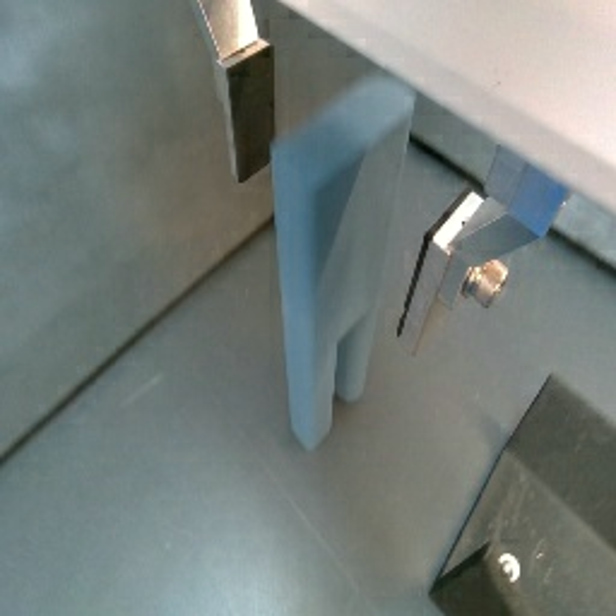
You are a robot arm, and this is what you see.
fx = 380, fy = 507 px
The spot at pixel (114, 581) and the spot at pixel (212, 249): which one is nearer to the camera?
spot at pixel (114, 581)
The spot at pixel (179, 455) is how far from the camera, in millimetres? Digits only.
226
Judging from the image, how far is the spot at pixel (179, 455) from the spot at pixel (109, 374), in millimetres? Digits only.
70
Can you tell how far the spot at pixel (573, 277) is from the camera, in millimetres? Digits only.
280
